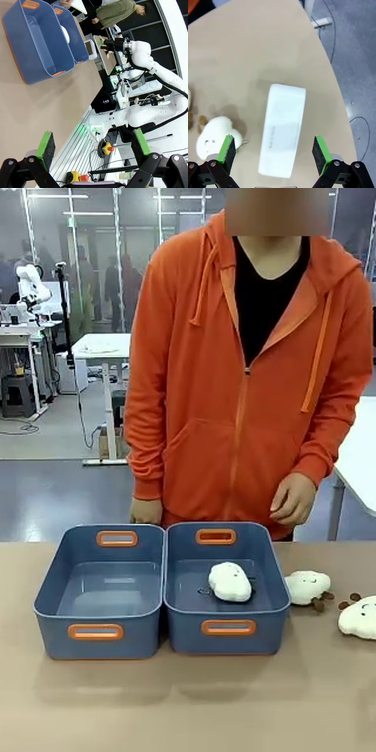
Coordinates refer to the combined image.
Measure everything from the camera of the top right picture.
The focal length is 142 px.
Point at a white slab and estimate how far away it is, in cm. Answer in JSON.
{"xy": [282, 129], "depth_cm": 17.9}
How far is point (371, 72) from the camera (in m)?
0.964
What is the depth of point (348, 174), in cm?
7.8
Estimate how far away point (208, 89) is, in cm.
26.7
